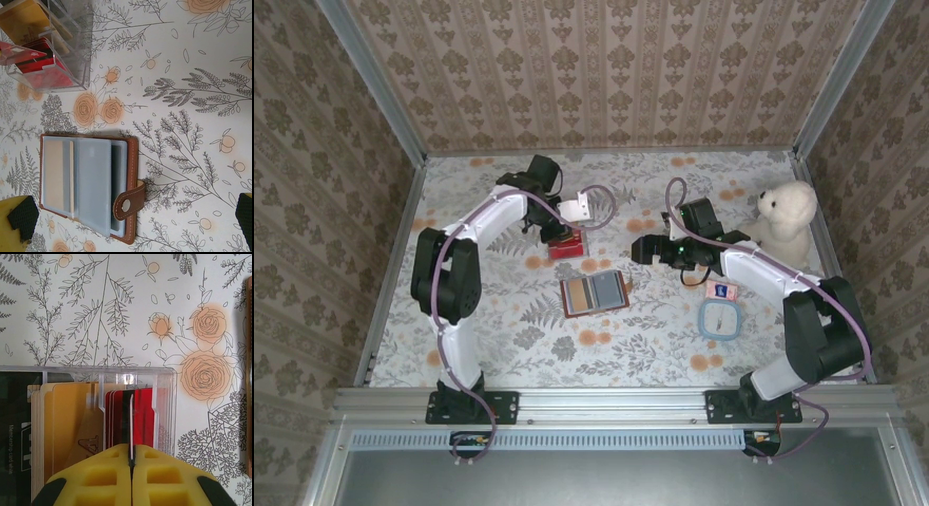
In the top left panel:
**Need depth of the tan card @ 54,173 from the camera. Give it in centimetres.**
roughly 26.3 centimetres

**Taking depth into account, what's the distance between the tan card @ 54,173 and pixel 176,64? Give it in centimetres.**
roughly 19.5 centimetres

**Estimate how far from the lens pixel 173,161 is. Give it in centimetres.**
roughly 18.1 centimetres

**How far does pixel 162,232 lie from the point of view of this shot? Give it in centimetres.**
roughly 18.6 centimetres

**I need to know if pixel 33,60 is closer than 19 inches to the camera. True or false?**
true

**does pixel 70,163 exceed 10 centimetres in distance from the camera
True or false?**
true

